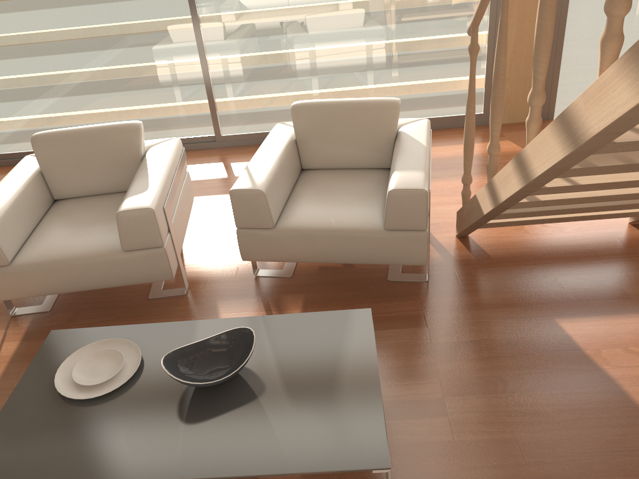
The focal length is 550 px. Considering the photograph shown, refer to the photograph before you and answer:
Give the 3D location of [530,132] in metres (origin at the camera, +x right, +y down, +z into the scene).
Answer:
(0.68, -0.35, 1.79)

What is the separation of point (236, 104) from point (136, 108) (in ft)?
2.62

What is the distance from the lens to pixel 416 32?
4.05 m

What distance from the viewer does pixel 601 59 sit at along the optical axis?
1263 mm

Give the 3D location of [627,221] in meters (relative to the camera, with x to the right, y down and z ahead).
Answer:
(1.68, -0.10, 3.02)

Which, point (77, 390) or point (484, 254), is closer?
point (77, 390)

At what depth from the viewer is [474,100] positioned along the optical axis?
258 cm

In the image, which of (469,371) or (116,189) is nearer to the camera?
(469,371)

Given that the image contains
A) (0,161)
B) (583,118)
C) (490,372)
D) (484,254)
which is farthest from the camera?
(0,161)

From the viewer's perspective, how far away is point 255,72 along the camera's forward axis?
4.21 metres

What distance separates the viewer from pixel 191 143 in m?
4.53

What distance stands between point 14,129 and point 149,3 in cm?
156

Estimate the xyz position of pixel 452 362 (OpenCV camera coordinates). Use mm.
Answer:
(537, 499, 2242)

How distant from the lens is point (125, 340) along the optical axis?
205 centimetres

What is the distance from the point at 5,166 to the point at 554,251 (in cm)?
427

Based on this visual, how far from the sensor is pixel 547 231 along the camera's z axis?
9.86ft

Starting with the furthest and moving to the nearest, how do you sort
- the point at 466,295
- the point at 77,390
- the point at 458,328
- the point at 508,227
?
the point at 508,227 > the point at 466,295 > the point at 458,328 > the point at 77,390

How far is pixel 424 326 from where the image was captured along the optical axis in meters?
2.44

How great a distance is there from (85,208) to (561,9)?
3.48 meters

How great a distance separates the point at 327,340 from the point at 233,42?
2.87 metres

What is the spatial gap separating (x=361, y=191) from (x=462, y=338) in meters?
0.86

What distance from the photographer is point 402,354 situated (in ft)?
7.57
